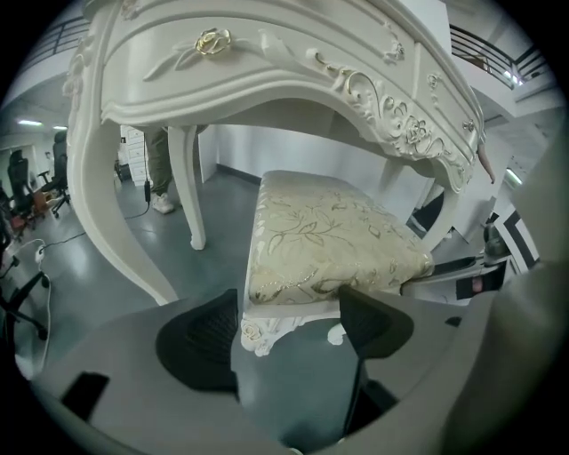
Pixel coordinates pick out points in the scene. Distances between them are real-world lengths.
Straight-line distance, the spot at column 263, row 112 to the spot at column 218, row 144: one hundred seventy-five centimetres.
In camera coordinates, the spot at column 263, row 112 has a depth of thirty-three centimetres.
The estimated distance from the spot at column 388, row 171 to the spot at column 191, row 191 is ninety-one centimetres.
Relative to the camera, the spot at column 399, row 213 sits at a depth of seventy-six centimetres.
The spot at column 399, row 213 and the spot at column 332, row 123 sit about seventy-nine centimetres from each other.
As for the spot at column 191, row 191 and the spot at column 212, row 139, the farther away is the spot at column 212, row 139.
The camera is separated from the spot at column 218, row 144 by one hundred sixty centimetres.
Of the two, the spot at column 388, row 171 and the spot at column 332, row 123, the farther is the spot at column 388, row 171.
